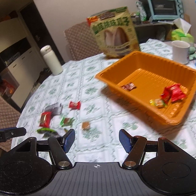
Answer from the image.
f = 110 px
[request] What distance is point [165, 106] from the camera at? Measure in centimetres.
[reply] The distance between the lens and point [165, 106] is 26.4 centimetres.
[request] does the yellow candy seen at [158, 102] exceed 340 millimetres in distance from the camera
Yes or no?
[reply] No.
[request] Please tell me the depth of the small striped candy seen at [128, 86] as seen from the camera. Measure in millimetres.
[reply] Seen from the camera, the small striped candy seen at [128, 86] lies at a depth of 348 millimetres.
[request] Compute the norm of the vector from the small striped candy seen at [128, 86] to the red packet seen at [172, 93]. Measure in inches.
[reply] The real-world distance between the small striped candy seen at [128, 86] and the red packet seen at [172, 93] is approximately 5.5 inches.
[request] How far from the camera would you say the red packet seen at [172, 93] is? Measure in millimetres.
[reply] The camera sees the red packet seen at [172, 93] at a depth of 262 millimetres.
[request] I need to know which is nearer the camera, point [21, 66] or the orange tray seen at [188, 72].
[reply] Between point [21, 66] and the orange tray seen at [188, 72], the lens is nearest to the orange tray seen at [188, 72].
